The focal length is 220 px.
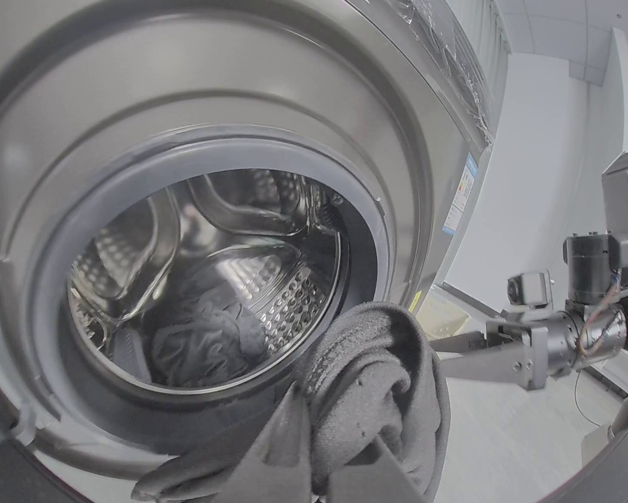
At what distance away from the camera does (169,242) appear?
1.119ft

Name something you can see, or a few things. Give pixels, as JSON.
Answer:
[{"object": "plain white wall", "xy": [537, 165]}]

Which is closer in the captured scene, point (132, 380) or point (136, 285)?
point (132, 380)

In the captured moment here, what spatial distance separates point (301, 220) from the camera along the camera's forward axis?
0.511 m

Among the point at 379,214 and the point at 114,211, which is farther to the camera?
the point at 379,214

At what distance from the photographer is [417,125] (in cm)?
16.6

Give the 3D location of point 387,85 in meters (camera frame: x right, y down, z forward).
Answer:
(0.052, -0.119, 0.133)

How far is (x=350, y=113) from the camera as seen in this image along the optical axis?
13.6 centimetres

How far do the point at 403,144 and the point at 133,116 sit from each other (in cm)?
18.6

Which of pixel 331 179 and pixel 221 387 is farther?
pixel 221 387

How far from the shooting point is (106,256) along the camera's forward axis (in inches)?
11.77

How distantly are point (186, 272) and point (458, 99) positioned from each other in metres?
0.483

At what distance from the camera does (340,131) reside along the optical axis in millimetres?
139

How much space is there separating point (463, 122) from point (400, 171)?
119 millimetres

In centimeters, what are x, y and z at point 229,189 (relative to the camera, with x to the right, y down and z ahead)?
(-15.1, -11.3, 38.2)

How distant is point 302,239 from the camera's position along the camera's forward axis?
0.518 meters

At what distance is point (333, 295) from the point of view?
302mm

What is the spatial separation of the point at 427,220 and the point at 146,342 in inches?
17.90
